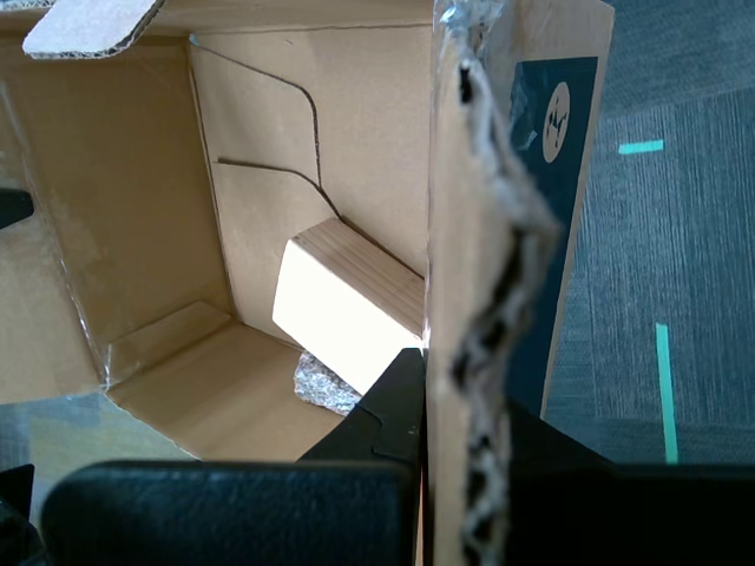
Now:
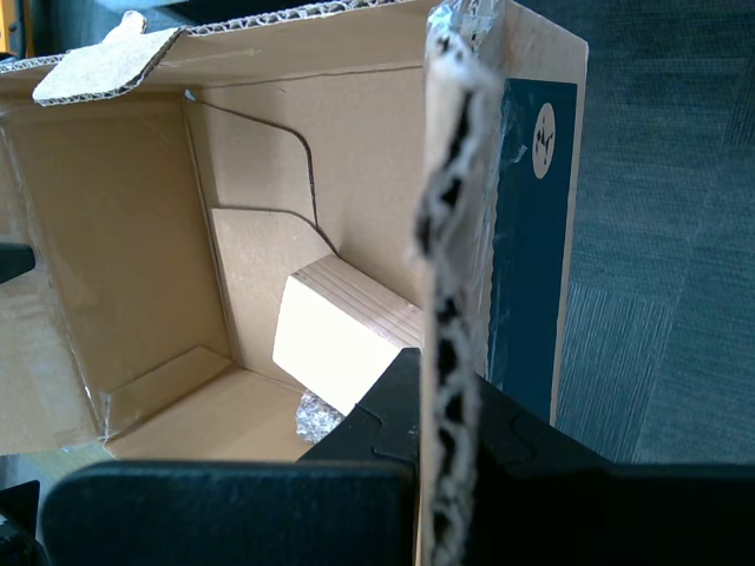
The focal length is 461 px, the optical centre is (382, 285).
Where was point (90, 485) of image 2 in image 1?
on the gripper
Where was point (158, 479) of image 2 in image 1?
on the gripper
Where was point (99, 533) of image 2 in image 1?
on the gripper
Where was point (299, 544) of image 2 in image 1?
on the gripper
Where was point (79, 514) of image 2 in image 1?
on the gripper
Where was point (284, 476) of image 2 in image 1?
on the gripper
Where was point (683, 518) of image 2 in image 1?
on the gripper
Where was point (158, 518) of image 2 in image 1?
on the gripper
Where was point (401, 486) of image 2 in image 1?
on the gripper
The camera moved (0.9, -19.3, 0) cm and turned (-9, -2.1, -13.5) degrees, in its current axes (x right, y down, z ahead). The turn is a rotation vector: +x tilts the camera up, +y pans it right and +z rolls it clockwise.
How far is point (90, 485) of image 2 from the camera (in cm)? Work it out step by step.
Match in image 1: it moves with the camera, so can't triangulate
Estimated depth ≈ 3.4 cm
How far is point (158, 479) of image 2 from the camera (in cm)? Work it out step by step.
Match in image 1: it moves with the camera, so can't triangulate
Estimated depth ≈ 3.3 cm
